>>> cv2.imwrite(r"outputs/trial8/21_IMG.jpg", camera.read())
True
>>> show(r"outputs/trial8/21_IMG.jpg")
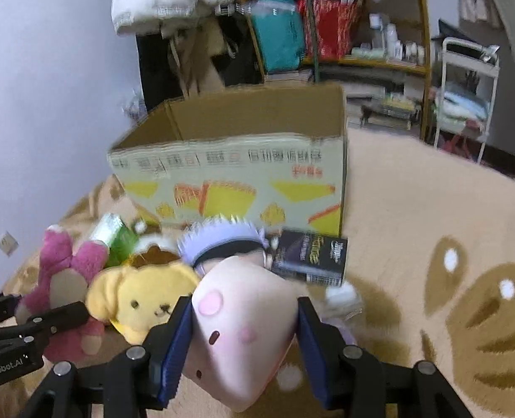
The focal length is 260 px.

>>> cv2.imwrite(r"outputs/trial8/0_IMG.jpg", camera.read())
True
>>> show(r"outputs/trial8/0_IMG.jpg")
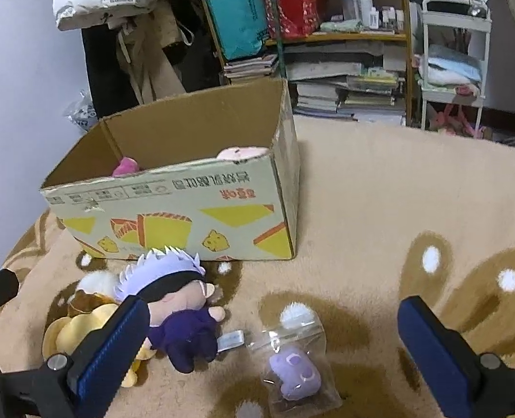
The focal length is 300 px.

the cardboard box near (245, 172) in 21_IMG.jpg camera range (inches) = 9
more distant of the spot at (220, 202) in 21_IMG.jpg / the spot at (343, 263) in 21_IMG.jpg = spot at (220, 202) in 21_IMG.jpg
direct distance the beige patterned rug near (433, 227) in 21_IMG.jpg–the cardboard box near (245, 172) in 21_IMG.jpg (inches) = 8
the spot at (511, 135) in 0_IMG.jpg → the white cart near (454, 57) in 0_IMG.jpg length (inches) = 21
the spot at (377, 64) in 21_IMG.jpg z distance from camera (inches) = 30
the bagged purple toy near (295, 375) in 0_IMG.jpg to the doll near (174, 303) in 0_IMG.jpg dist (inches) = 4
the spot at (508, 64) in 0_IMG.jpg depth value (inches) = 30
